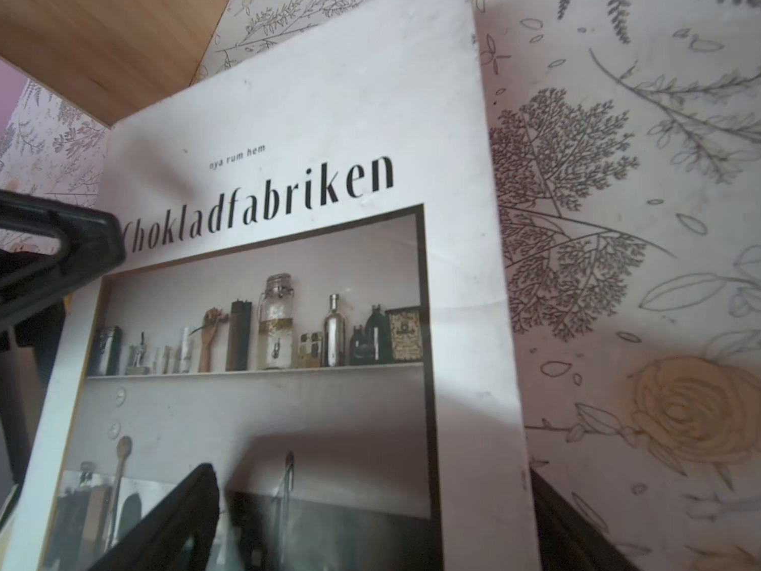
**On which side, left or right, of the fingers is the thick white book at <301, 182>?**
Left

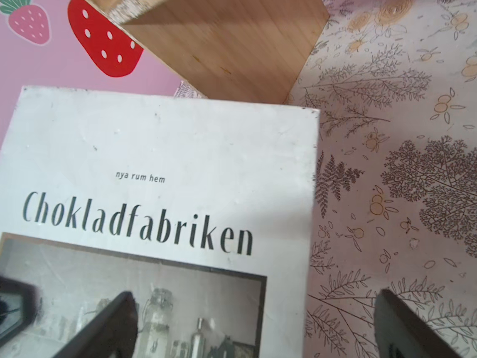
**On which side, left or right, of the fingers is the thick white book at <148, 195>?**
Left

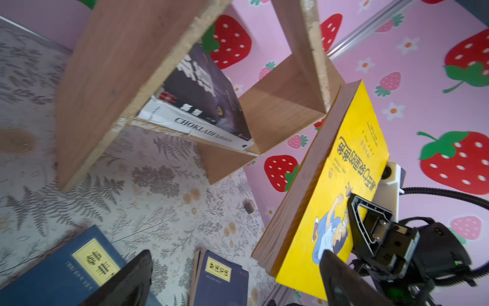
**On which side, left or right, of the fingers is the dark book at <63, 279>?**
Left

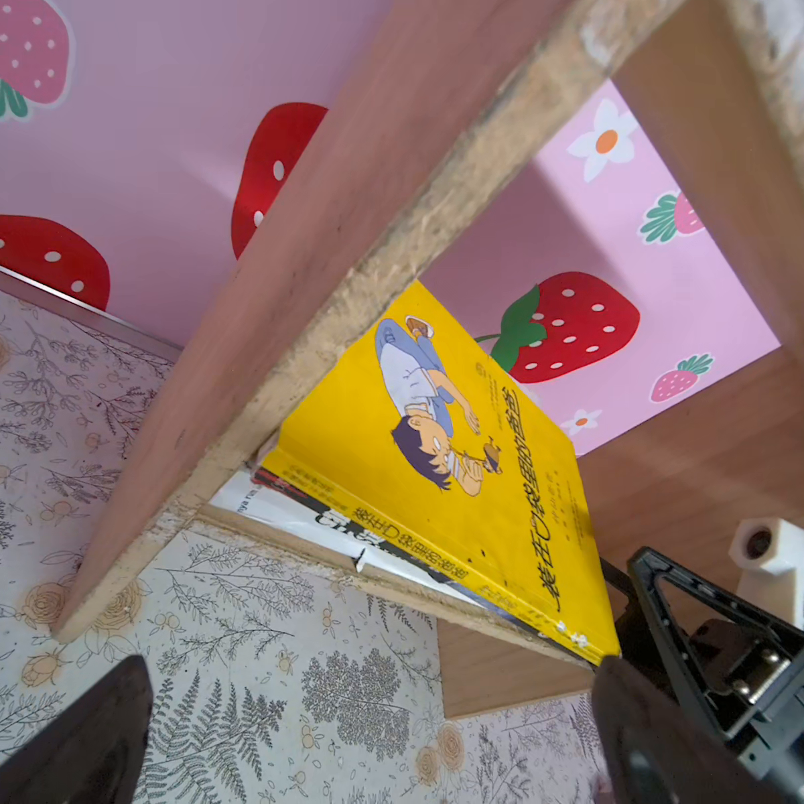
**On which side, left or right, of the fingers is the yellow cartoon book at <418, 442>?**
Right

